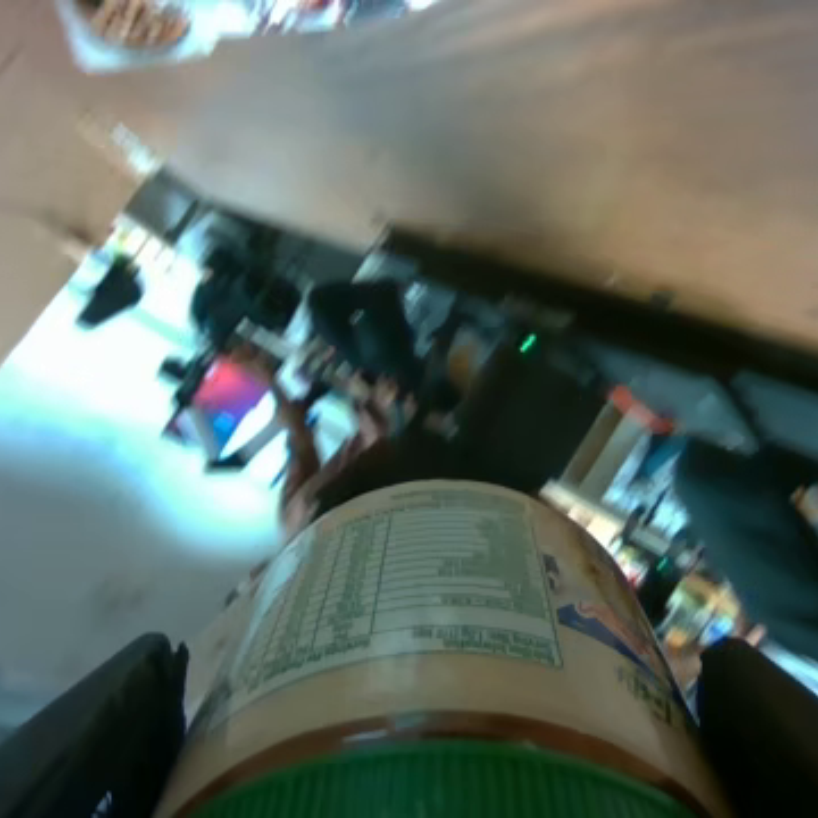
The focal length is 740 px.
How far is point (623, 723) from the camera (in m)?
0.07
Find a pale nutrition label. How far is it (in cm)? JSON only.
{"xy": [419, 576], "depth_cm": 8.4}
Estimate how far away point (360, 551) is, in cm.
9.0
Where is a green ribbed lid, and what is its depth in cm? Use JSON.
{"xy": [435, 775], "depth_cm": 6.1}
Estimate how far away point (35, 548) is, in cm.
484.5
